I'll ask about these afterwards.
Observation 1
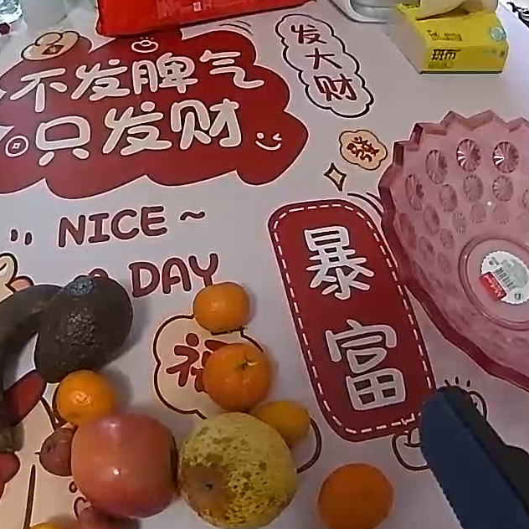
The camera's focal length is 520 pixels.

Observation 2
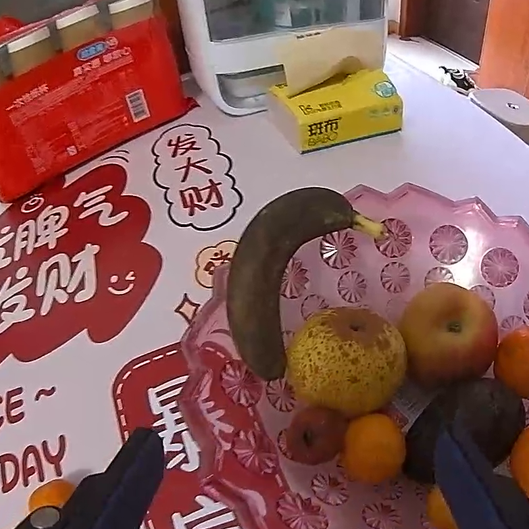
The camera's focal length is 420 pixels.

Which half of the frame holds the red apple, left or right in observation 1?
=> left
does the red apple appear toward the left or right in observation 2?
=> right
